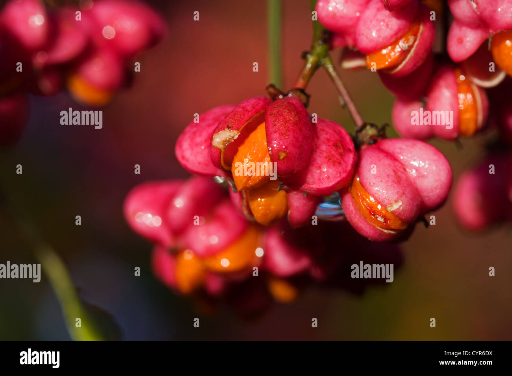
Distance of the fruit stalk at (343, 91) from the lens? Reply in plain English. 0.092 metres, roughly.
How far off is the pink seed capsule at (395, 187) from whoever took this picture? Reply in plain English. Estimated at 0.088 metres.
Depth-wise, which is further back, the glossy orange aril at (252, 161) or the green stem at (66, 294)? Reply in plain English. The green stem, I'd say.
